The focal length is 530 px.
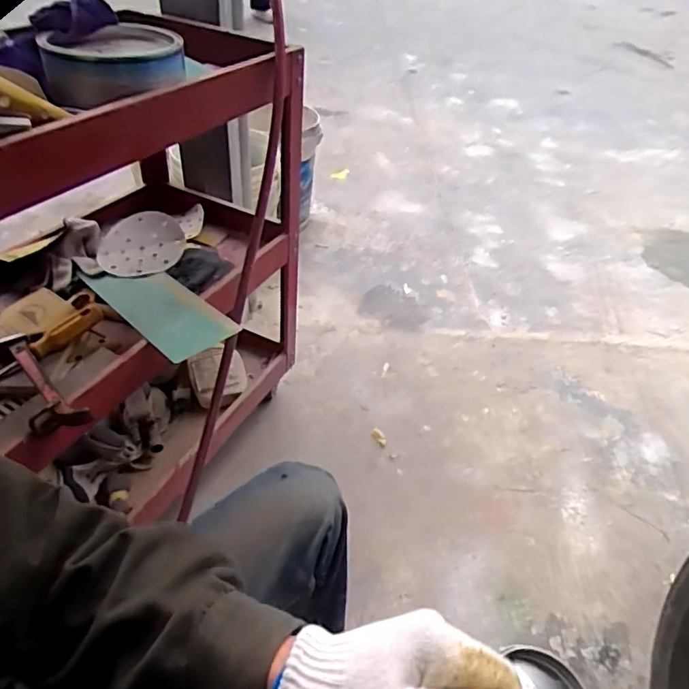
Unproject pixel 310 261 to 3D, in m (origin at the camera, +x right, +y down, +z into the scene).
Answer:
(-0.111, -0.275, 1.742)

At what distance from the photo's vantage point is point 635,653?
2.990 feet

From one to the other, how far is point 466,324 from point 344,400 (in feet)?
1.676

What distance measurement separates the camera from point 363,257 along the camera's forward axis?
6.097 ft

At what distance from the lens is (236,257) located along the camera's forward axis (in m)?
0.990

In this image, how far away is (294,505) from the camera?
0.530 metres

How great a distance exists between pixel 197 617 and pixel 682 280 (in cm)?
210.9

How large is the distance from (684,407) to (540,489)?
559 millimetres

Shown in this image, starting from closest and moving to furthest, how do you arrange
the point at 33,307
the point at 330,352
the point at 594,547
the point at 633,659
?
the point at 33,307 → the point at 633,659 → the point at 594,547 → the point at 330,352

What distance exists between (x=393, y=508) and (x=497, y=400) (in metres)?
0.470

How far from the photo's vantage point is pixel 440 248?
194.9 cm

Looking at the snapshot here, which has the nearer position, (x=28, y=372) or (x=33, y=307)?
(x=28, y=372)

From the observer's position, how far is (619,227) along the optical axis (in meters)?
2.145

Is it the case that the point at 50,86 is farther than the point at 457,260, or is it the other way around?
the point at 457,260

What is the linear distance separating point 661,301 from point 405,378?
41.15 inches

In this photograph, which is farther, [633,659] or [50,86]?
[633,659]

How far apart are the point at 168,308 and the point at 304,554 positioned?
41.0 centimetres

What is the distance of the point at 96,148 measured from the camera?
1.559 feet

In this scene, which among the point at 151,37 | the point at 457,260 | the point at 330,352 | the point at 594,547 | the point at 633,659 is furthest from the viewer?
the point at 457,260

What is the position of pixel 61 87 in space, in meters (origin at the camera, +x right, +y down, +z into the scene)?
(-0.283, -0.258, 0.530)

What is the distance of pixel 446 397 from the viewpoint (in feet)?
4.406

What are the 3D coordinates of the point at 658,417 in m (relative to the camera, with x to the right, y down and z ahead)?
(0.819, 0.189, 1.379)

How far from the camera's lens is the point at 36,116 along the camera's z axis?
0.466 m
